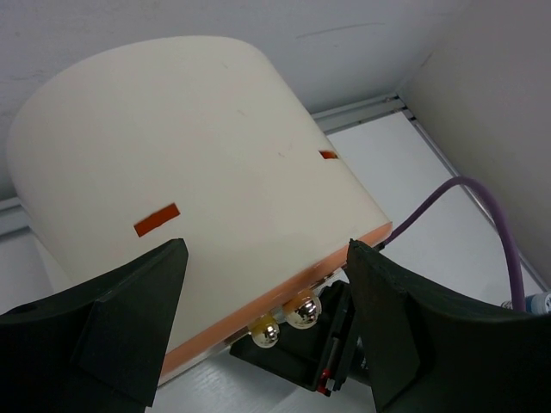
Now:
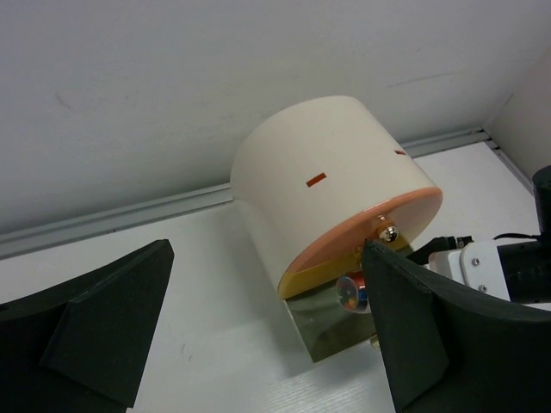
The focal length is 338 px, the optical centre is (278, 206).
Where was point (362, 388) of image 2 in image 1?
out of view
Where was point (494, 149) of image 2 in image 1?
[411, 120]
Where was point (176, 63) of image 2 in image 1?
out of view
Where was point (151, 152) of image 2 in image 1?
out of view
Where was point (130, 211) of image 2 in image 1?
out of view
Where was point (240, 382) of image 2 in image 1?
out of view
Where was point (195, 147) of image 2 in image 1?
out of view
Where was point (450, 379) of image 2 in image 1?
on the gripper
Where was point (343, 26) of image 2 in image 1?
out of view
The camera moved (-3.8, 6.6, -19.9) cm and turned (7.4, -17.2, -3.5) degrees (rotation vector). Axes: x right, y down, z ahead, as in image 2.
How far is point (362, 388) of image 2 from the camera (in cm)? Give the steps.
Match in image 1: out of view, so can't triangulate
Depth by eye ~ 47.0 cm
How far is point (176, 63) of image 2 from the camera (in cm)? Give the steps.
Match in image 1: out of view, so can't triangulate
Depth by eye ~ 44.3 cm
